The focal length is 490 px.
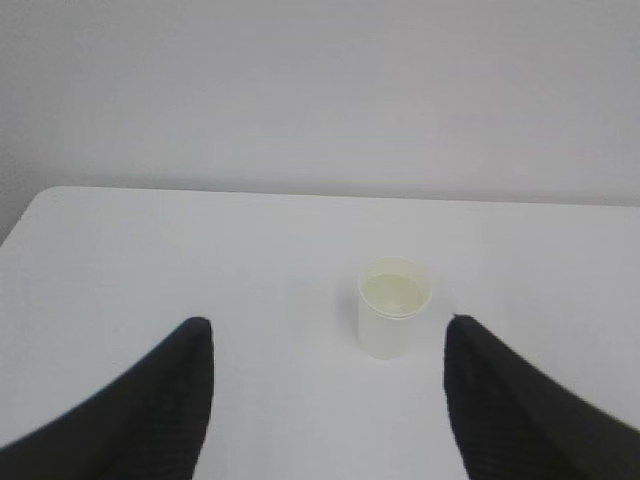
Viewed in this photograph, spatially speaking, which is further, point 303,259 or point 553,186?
point 553,186

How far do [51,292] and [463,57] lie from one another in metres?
0.532

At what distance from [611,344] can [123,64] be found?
632mm

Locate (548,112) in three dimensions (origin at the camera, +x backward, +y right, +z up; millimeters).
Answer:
(-622, 286, 139)

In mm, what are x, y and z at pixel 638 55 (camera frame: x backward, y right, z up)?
(-566, 363, 192)

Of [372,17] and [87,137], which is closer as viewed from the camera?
[372,17]

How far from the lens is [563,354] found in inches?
20.31

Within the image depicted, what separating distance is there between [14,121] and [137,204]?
0.619 ft

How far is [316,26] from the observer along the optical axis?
55.2 centimetres

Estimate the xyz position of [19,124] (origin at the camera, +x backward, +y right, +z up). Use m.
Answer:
(-0.648, -0.392, 0.129)

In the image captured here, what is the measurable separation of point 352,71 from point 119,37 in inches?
10.61

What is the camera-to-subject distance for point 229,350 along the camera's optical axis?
498mm

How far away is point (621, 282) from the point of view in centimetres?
59.5

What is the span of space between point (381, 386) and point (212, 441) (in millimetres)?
163

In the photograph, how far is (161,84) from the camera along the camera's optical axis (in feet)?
1.982

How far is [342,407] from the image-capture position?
0.460m

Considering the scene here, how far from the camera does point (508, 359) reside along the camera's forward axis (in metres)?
0.095

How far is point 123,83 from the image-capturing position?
60.4 cm

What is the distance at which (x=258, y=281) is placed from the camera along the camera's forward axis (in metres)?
0.566

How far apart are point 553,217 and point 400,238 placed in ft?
0.729
